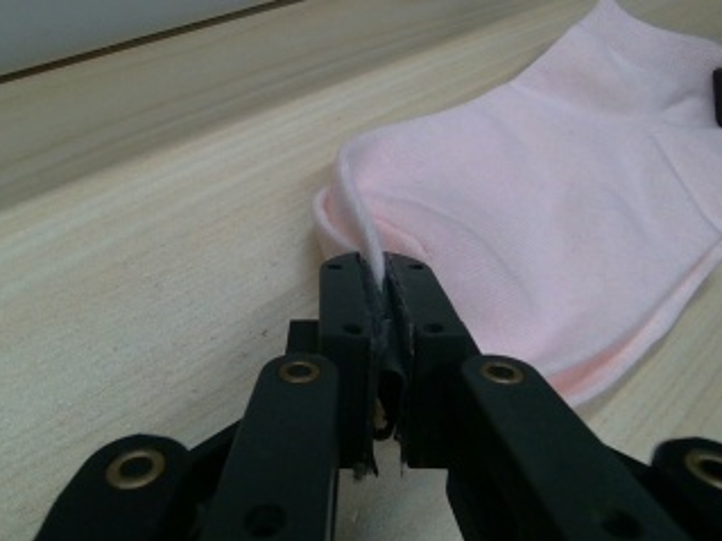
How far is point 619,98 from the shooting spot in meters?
0.172

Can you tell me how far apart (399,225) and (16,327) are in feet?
0.279

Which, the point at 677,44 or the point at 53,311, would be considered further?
the point at 677,44

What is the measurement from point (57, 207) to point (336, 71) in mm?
97

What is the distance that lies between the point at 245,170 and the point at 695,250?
0.130 m

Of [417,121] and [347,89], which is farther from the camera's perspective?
[347,89]

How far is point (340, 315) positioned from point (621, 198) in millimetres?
113

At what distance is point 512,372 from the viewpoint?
6.6cm

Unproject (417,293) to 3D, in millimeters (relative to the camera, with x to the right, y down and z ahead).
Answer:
(9, 4, 81)

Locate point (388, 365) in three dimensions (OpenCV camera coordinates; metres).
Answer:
(0.004, 0.015, 0.076)

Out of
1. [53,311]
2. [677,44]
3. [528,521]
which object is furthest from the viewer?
[677,44]

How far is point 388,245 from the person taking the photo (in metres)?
0.109

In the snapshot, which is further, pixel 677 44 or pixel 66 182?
pixel 677 44

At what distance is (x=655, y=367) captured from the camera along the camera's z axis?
0.420 ft

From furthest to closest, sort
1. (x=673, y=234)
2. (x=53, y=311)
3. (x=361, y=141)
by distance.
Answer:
(x=673, y=234)
(x=361, y=141)
(x=53, y=311)

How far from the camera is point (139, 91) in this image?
0.140 m

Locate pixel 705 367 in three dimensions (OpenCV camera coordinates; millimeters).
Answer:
(90, 26, 134)

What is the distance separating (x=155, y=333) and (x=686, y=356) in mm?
135

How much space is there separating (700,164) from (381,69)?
110mm

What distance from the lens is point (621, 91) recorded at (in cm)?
17.2

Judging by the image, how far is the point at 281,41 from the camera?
0.167 m

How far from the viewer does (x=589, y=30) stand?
0.594 ft

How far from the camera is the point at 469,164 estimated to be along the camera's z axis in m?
0.135
